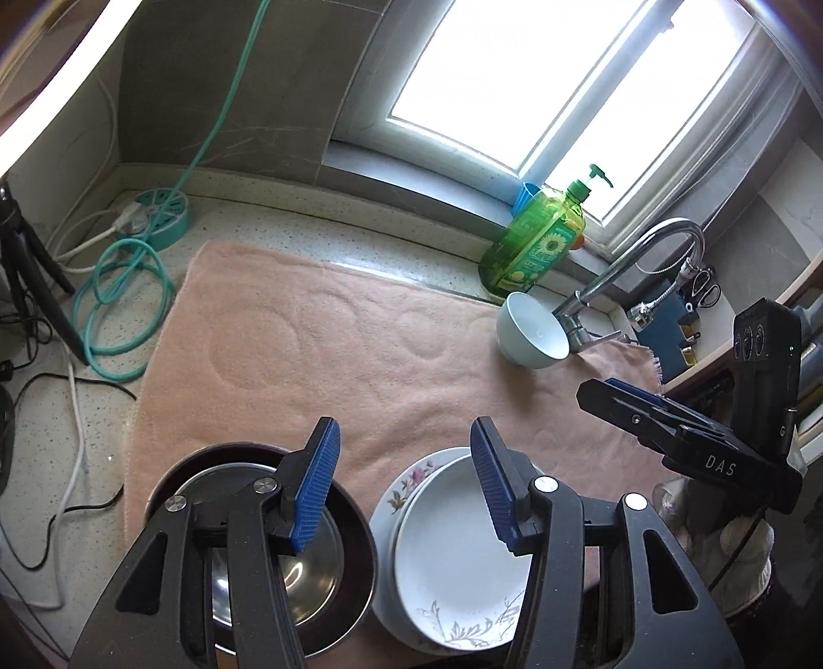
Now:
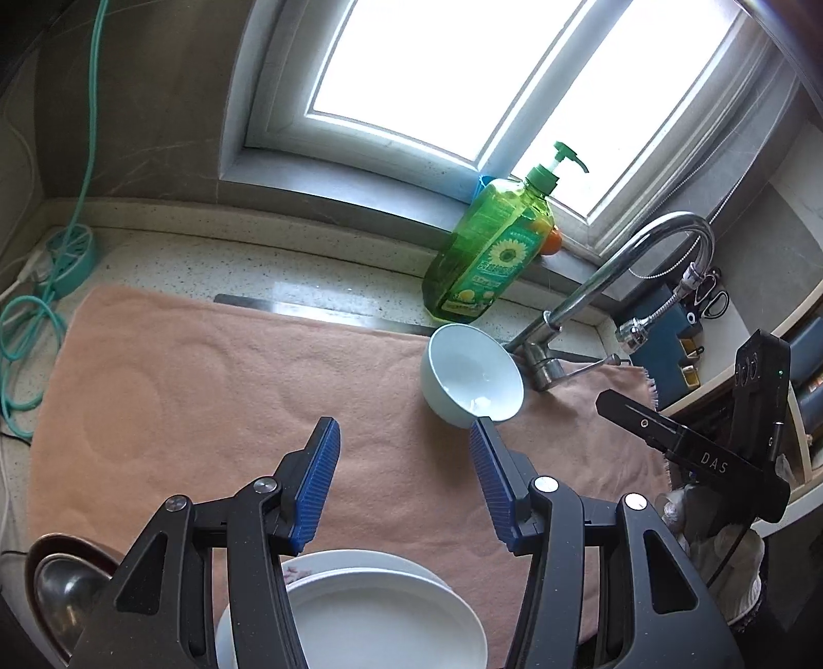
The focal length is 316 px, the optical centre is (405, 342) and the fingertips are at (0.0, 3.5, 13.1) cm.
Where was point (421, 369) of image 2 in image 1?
[499, 323]
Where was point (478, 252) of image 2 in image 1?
[527, 242]
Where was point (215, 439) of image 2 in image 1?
[352, 367]
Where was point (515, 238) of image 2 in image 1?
[558, 232]
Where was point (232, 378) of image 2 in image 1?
[359, 321]
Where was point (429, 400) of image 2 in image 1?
[505, 347]
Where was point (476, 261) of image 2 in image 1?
[527, 249]
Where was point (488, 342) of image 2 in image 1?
[541, 309]
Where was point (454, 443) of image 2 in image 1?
[523, 381]
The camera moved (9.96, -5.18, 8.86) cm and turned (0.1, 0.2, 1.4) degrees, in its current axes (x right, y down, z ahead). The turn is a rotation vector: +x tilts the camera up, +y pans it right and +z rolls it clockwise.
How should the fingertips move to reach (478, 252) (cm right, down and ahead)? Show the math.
Match in image 1: (527, 242)
Lens distortion: too large to triangulate
Estimated depth ≈ 34.3 cm
Right of the camera ≈ 8.2 cm
Down from the camera ≈ -10.2 cm
From the fingertips = (right, down, depth) - fingertips = (8.2, -10.2, 34.3) - (0.0, 3.5, 13.1) = (8.2, -13.7, 21.2) cm
Is that point where the fingertips would close? no
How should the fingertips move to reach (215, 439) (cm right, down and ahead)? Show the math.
Match in image 1: (352, 367)
Lens distortion: too large to triangulate
Estimated depth ≈ 21.0 cm
Right of the camera ≈ -15.1 cm
Down from the camera ≈ 7.7 cm
From the fingertips = (right, down, depth) - fingertips = (-15.1, 7.7, 21.0) - (0.0, 3.5, 13.1) = (-15.1, 4.2, 7.9) cm
Is that point where the fingertips would close? no
